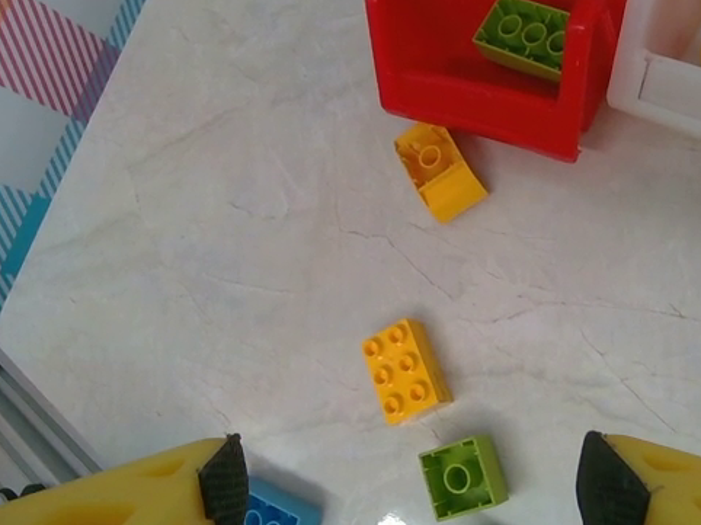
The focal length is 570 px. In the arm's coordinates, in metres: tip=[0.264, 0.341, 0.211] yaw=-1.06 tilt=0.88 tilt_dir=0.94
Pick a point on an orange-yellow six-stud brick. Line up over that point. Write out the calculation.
Orange-yellow six-stud brick: at (407, 370)
Spot straight below the gripper: (608, 446)
Error right in the picture ≈ -0.092 m
Error up in the picture ≈ 0.039 m
Picture right, in the arm's axes = (cos(yaw), sin(yaw)) = (cos(-1.06), sin(-1.06)) = (0.489, -0.872)
Picture up, in the arm's axes = (-sin(yaw), cos(yaw)) = (0.872, 0.489)
Move = error right × picture right + error up × picture up = -0.092 × (0.489, -0.872) + 0.039 × (0.872, 0.489) = (-0.011, 0.099) m
New position = tip + move = (0.264, 0.341) + (-0.011, 0.099) = (0.253, 0.440) m
Length of the move = √((-0.011)² + 0.099²) = 0.100 m
Lined up to begin with (within 0.02 m)? 0.100 ≥ 0.02, so no
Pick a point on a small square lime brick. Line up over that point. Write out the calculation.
Small square lime brick: at (461, 476)
Spot straight below the gripper: (608, 446)
Error right in the picture ≈ -0.068 m
Error up in the picture ≈ -0.012 m
Picture right, in the arm's axes = (cos(yaw), sin(yaw)) = (cos(-1.06), sin(-1.06)) = (0.489, -0.872)
Picture up, in the arm's axes = (-sin(yaw), cos(yaw)) = (0.872, 0.489)
Move = error right × picture right + error up × picture up = -0.068 × (0.489, -0.872) + (-0.012) × (0.872, 0.489) = (-0.044, 0.053) m
New position = tip + move = (0.264, 0.341) + (-0.044, 0.053) = (0.220, 0.394) m
Length of the move = √((-0.044)² + 0.053²) = 0.069 m
Lined up to begin with (within 0.02 m)? 0.069 ≥ 0.02, so no
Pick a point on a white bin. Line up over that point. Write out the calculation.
White bin: at (700, 96)
Spot straight below the gripper: (608, 446)
Error right in the picture ≈ 0.061 m
Error up in the picture ≈ 0.139 m
Picture right, in the arm's axes = (cos(yaw), sin(yaw)) = (cos(-1.06), sin(-1.06)) = (0.489, -0.872)
Picture up, in the arm's axes = (-sin(yaw), cos(yaw)) = (0.872, 0.489)
Move = error right × picture right + error up × picture up = 0.061 × (0.489, -0.872) + 0.139 × (0.872, 0.489) = (0.151, 0.015) m
New position = tip + move = (0.264, 0.341) + (0.151, 0.015) = (0.415, 0.356) m
Length of the move = √(0.151² + 0.015²) = 0.152 m
Lined up to begin with (within 0.02 m)? 0.152 ≥ 0.02, so no
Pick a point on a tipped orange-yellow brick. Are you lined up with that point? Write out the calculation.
Tipped orange-yellow brick: at (439, 172)
Spot straight below the gripper: (608, 446)
Error right in the picture ≈ -0.069 m
Error up in the picture ≈ 0.145 m
Picture right, in the arm's axes = (cos(yaw), sin(yaw)) = (cos(-1.06), sin(-1.06)) = (0.489, -0.872)
Picture up, in the arm's axes = (-sin(yaw), cos(yaw)) = (0.872, 0.489)
Move = error right × picture right + error up × picture up = -0.069 × (0.489, -0.872) + 0.145 × (0.872, 0.489) = (0.093, 0.131) m
New position = tip + move = (0.264, 0.341) + (0.093, 0.131) = (0.357, 0.472) m
Length of the move = √(0.093² + 0.131²) = 0.161 m
Lined up (within 0.02 m)? 0.161 ≥ 0.02, so no
